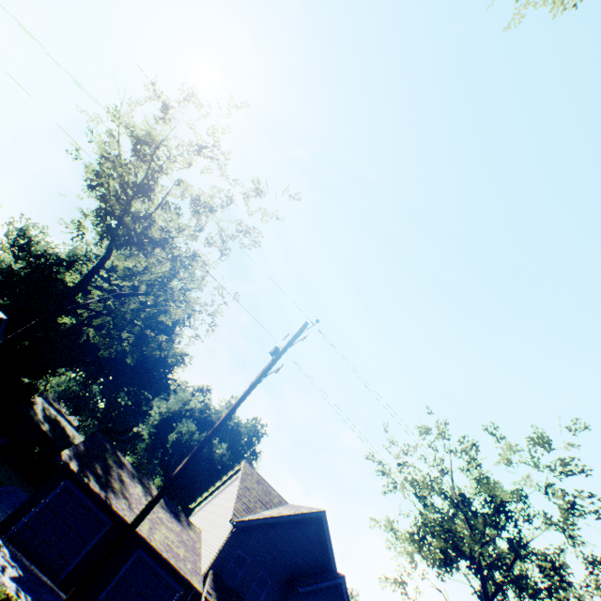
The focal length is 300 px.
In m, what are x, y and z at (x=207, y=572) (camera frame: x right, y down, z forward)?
(-5.48, 15.95, 17.62)

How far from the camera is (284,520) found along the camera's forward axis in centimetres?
2102

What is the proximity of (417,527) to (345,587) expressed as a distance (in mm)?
6544

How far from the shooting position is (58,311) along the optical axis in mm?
14969

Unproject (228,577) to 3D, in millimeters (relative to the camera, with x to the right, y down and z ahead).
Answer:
(-6219, 24024, 26016)

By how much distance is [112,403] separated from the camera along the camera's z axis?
247 ft

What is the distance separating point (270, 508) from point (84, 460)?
13.9 metres

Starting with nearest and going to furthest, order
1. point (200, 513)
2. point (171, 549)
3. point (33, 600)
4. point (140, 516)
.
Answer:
point (140, 516) → point (33, 600) → point (171, 549) → point (200, 513)

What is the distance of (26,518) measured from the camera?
15.1 meters

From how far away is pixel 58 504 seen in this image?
15.9 metres

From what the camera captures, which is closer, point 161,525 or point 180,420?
point 161,525

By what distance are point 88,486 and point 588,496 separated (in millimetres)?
26150

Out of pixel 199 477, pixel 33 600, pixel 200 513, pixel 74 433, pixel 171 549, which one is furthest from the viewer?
pixel 199 477

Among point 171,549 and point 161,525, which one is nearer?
point 171,549

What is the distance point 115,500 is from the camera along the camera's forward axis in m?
16.5

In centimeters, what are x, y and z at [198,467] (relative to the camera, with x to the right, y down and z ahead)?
(-1622, 2654, 4784)

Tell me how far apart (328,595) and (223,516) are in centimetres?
849

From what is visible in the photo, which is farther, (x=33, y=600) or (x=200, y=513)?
(x=200, y=513)

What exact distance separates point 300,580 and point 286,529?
2799mm

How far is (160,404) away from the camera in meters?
62.2

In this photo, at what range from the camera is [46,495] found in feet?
51.7

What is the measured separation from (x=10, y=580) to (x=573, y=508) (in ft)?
84.8

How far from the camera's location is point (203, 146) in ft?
52.7
